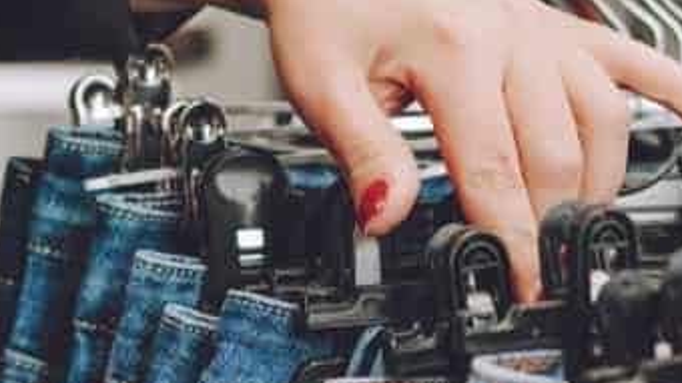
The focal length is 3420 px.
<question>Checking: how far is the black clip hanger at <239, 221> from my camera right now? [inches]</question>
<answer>~45 in</answer>
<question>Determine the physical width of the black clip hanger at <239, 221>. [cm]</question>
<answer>~3 cm</answer>
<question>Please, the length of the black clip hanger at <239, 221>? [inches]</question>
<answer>~2 in</answer>
